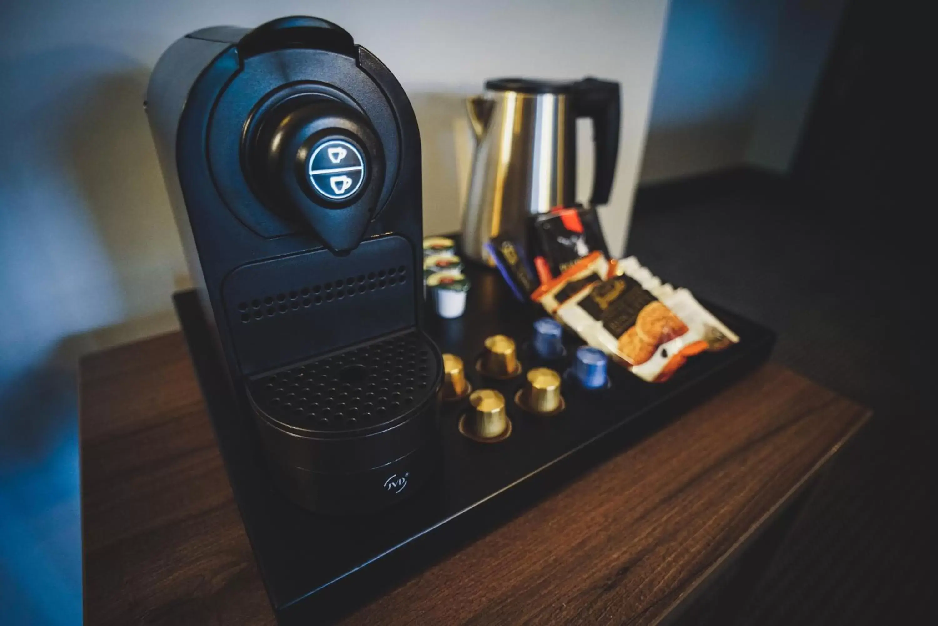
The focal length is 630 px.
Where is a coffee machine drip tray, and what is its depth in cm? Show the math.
Location: (352, 423)
Opposite edges: (267, 466), (440, 376)
Size in pixels = sqrt((440 - 267)**2 + (466 - 376)**2) = 195 px
Actual size ~ 10.5 cm
Depth = focal length * actual size / size in pixels = 630 * 10.5 / 195 = 33.9 cm
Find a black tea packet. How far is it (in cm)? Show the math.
Location: (567, 236)
Opposite edges: (537, 244), (600, 229)
Size in pixels = sqrt((600 - 537)**2 + (244 - 229)**2) = 65 px
Actual size ~ 5.7 cm
Depth = focal length * actual size / size in pixels = 630 * 5.7 / 65 = 55.2 cm
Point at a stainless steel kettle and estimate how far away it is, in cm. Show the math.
Location: (534, 153)
Opposite edges: (462, 250), (594, 78)
Size in pixels = sqrt((594 - 462)**2 + (250 - 78)**2) = 217 px
Actual size ~ 19.8 cm
Depth = focal length * actual size / size in pixels = 630 * 19.8 / 217 = 57.5 cm
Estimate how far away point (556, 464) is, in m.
0.387
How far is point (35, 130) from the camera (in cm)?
45.2
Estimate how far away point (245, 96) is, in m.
0.295
